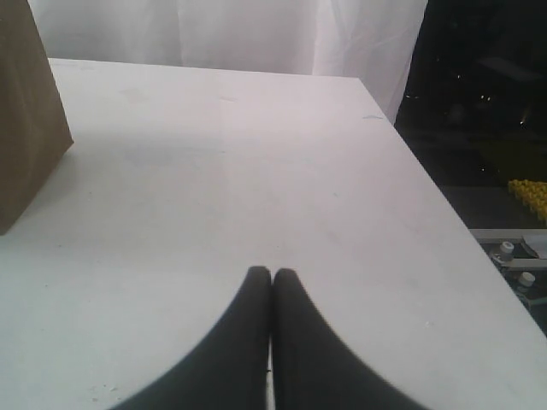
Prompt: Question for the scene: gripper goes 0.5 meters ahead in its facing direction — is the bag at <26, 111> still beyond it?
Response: No.

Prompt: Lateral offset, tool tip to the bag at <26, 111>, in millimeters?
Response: Left 214 millimeters.

